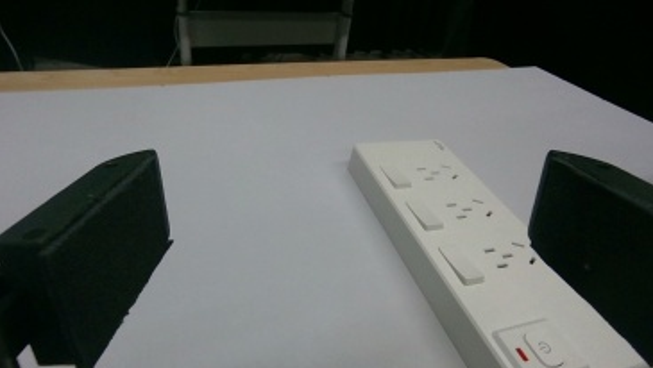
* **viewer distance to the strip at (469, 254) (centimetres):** 24
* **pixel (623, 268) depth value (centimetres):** 7
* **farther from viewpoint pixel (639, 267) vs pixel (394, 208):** pixel (394, 208)
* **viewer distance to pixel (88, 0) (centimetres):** 168
